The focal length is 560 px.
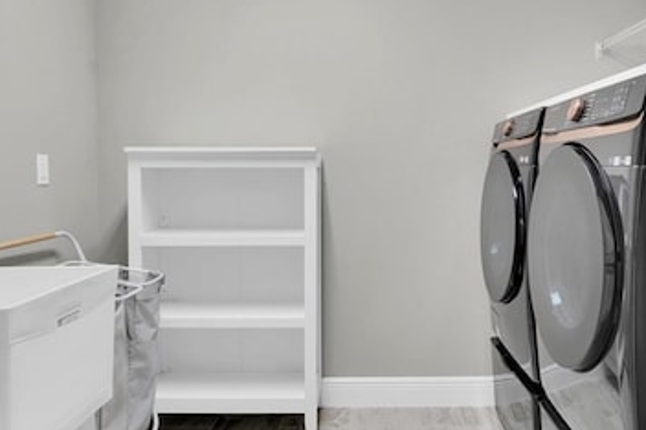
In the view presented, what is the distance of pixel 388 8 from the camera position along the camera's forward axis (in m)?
2.47

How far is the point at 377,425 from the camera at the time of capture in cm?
246

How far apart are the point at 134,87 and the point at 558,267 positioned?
78.1 inches

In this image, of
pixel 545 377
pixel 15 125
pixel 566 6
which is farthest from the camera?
pixel 566 6

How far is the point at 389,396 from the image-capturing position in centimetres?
264

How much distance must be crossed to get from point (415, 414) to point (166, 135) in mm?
1665

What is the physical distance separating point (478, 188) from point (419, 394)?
0.96 meters

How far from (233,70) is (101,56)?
62cm

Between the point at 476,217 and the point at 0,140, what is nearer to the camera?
the point at 0,140

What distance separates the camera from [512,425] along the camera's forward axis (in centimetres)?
216

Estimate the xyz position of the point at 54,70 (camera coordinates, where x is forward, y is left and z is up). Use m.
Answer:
(2.24, 1.07, 0.58)

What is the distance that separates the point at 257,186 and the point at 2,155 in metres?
1.02

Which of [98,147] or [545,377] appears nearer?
[545,377]

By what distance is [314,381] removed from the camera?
92.4 inches

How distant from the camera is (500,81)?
2.48 meters

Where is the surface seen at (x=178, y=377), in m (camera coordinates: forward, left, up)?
(2.60, 0.62, -0.69)

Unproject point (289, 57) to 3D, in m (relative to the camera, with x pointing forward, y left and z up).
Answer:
(2.52, 0.15, 0.72)

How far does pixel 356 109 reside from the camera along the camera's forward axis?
2.53 meters

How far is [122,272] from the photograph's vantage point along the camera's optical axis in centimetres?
256

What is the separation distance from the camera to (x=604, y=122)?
4.10ft

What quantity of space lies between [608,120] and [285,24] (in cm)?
165

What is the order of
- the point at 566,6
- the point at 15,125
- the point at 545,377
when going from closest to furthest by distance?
the point at 545,377 → the point at 15,125 → the point at 566,6

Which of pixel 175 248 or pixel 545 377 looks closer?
pixel 545 377
